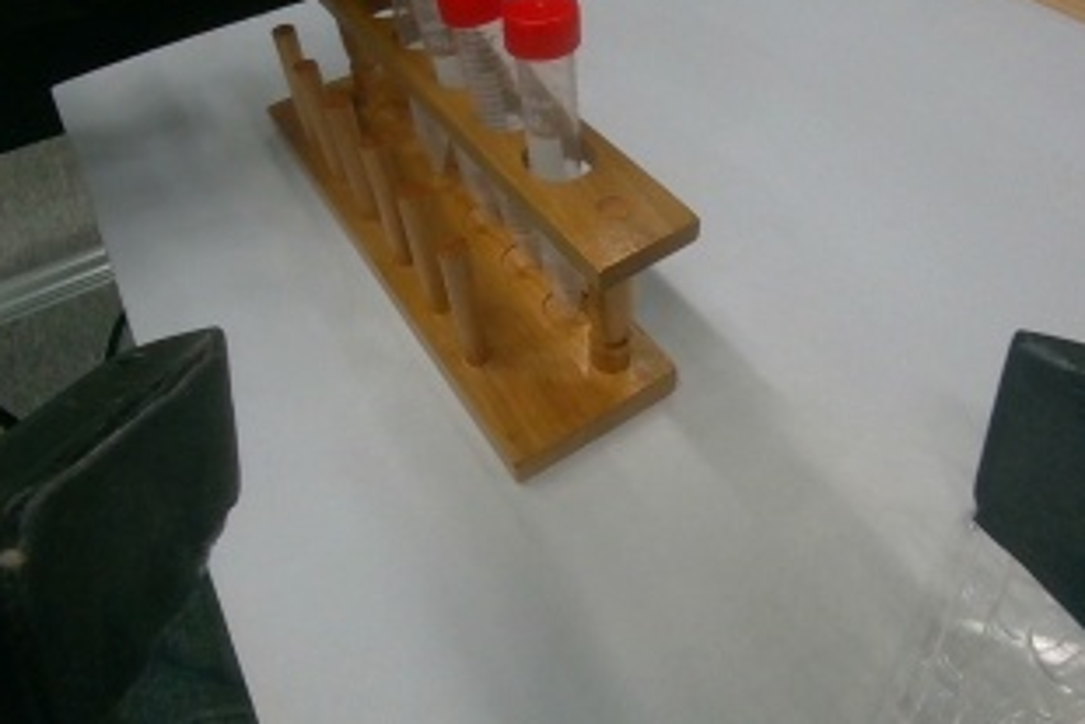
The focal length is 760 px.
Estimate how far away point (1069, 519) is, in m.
0.07
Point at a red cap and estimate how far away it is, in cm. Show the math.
Location: (540, 12)
Edges: (505, 24), (579, 24)
Span in the image = 579 - 505 = 74 px
Physical span ≈ 1.9 cm
Distance from the camera = focal length · physical span / span in the image = 760 · 1.9 / 74 = 19.5 cm
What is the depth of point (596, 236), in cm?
21.1
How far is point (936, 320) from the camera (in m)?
0.29
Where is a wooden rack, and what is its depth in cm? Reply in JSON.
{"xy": [558, 372], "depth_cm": 26.7}
